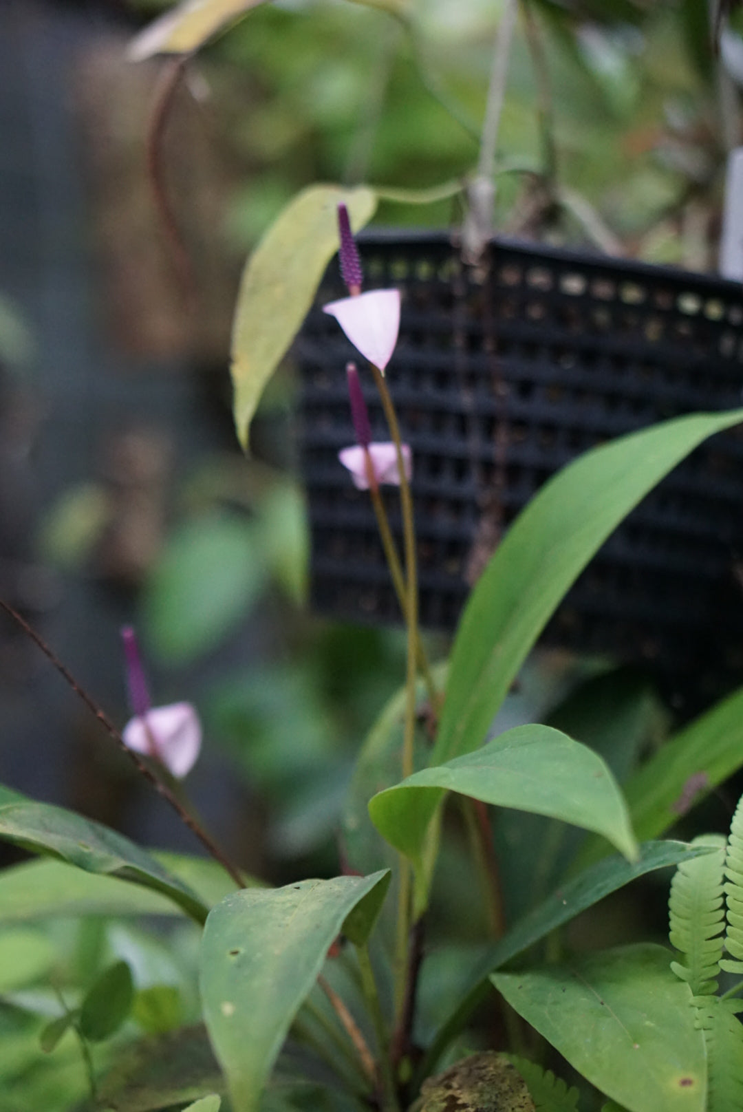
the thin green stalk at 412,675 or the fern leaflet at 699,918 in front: the fern leaflet
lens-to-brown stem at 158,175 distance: 55 cm
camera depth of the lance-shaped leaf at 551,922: 40 cm
